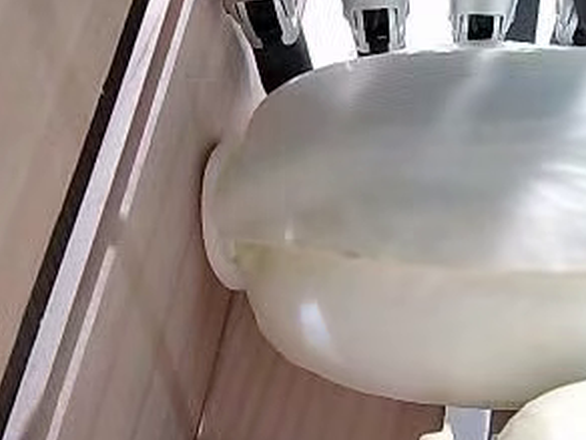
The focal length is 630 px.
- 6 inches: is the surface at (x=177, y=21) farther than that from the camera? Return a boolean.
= false
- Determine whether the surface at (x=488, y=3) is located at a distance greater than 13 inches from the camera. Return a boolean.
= false
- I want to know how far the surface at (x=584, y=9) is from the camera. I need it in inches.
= 2.2
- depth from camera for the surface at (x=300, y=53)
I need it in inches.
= 5.8
